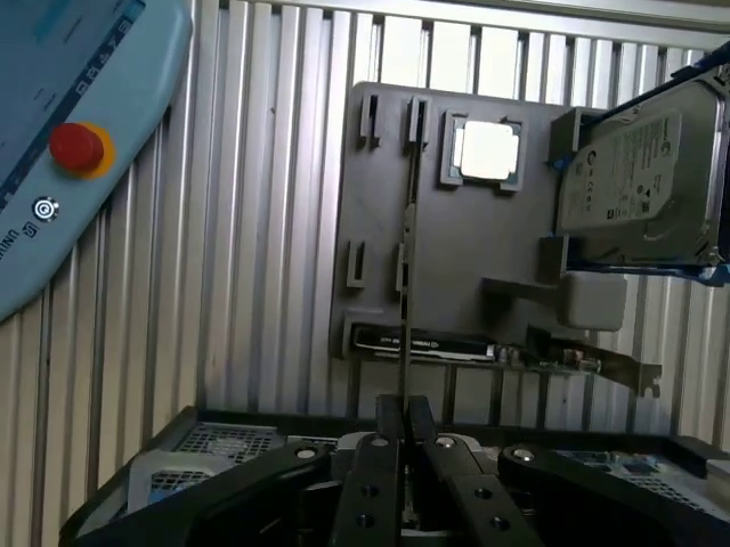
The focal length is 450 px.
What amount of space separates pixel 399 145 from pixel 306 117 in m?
0.077

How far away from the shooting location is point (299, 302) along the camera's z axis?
35.5 cm

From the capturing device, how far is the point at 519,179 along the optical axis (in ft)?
1.133

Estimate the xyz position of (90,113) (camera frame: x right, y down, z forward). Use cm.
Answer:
(-18.7, -11.3, 30.4)

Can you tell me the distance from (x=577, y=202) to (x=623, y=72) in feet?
0.446

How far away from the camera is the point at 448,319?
0.357 meters

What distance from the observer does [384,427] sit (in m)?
0.120

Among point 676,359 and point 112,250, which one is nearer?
point 112,250

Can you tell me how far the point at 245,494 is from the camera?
8.6 cm

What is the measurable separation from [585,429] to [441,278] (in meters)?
0.180

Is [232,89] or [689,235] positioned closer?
[689,235]

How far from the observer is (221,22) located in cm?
35.1

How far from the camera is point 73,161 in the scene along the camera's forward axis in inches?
11.23

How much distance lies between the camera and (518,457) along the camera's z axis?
0.101 meters

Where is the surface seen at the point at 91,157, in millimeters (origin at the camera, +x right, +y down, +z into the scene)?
(-177, -79, 289)

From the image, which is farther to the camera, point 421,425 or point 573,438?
point 573,438

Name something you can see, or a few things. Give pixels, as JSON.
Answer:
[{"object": "ram", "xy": [407, 250]}]

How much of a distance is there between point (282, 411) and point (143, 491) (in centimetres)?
15.4
